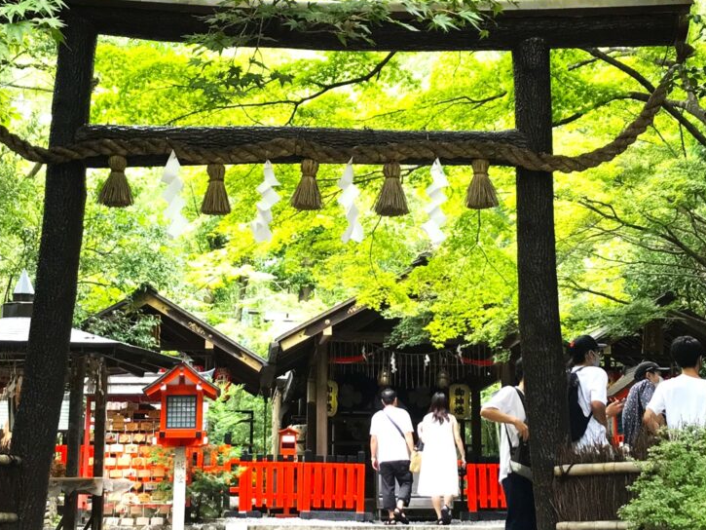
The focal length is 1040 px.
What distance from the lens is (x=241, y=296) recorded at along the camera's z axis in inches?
1344

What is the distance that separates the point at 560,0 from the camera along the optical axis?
8147 mm

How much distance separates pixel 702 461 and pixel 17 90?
1648cm

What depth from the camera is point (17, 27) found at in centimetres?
588

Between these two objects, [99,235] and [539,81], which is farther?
[99,235]

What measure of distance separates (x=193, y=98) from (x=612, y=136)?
5.93 m

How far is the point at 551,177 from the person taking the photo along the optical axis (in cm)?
820

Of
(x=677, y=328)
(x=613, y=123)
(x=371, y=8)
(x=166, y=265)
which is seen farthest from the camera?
(x=166, y=265)

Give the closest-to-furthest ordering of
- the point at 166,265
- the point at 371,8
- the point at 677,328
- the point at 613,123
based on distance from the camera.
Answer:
the point at 371,8 < the point at 613,123 < the point at 677,328 < the point at 166,265

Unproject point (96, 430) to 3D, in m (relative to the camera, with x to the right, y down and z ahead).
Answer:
(-2.93, 1.89, 11.89)

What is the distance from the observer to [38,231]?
18390 mm

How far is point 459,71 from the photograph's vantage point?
12413 millimetres

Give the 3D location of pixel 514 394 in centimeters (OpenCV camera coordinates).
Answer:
(132, 106, 849)

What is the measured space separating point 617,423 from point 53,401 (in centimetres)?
1223

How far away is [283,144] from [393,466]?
8282 millimetres

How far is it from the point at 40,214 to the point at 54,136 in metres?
11.0

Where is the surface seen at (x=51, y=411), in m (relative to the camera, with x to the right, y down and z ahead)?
(-2.29, 1.11, 7.88)

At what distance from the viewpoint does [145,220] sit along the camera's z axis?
2252cm

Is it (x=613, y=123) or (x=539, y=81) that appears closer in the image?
(x=539, y=81)

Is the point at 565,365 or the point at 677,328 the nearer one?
the point at 565,365

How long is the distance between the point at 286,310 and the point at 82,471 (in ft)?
50.7

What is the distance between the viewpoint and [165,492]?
16374 millimetres

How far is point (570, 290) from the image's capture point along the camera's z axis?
1634 centimetres
